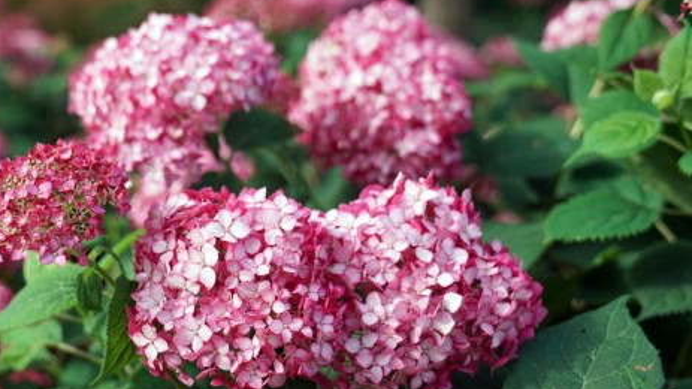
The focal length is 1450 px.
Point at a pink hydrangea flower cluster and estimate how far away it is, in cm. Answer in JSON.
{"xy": [326, 291], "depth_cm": 73.7}
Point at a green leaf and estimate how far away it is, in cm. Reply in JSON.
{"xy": [576, 379], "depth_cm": 77.0}
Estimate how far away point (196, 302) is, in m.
0.735
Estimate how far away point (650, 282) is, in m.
0.894
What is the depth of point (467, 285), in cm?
74.8
